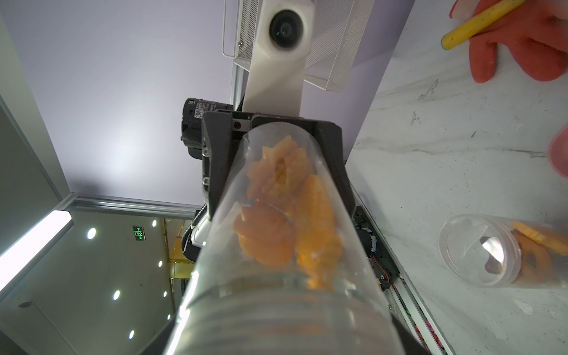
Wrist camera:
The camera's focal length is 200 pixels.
[request] Should the operator aim the camera further left or right to push the yellow handle out of the frame sooner?
[reply] left
[request] Which direction, left or right, would a camera pan that heads toward the yellow handle?
[reply] right
[request] Would a small leftward shift of the gripper, as seen by the wrist camera, take it toward or away from the translucent lid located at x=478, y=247?
[reply] away from
[request] Suppose the robot wants the translucent lid to leave its view as fast as possible. Should it rotate the camera right or left?
[reply] left
